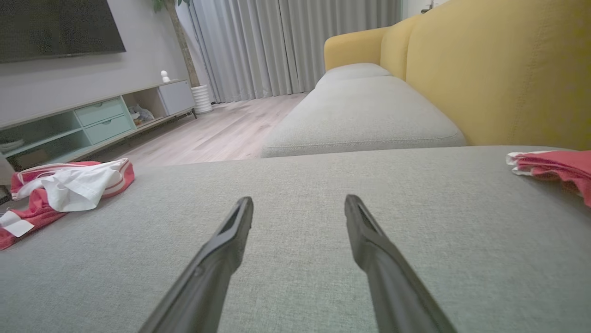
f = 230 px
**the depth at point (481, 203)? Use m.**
0.244 metres.

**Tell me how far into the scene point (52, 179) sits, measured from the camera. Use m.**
0.359 metres.

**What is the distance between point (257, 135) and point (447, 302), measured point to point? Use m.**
1.904 metres.

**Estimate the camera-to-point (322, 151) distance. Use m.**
0.624 metres.

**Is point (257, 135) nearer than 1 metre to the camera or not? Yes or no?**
No.

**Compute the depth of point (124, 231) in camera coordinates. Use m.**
0.300 metres.

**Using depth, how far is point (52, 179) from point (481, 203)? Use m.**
0.617 metres.

